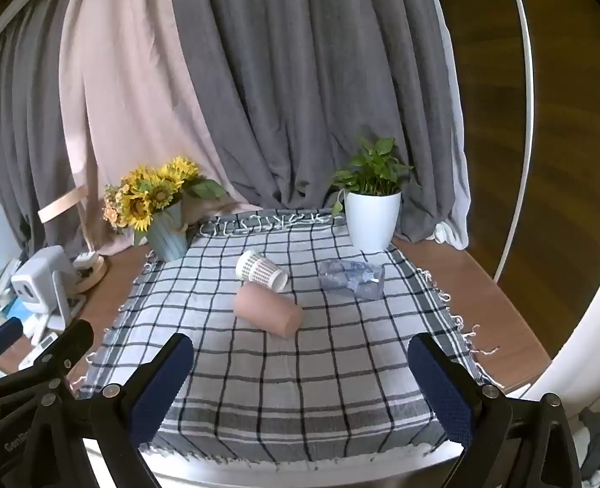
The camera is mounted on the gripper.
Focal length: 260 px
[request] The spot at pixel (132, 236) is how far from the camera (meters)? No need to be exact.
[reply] 0.79
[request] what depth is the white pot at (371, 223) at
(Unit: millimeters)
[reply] 588
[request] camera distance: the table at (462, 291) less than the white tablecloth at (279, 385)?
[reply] no
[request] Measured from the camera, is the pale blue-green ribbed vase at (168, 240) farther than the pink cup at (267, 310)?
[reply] yes
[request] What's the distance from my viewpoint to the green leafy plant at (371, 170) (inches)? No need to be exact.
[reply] 22
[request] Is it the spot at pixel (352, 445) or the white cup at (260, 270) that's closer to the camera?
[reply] spot at pixel (352, 445)
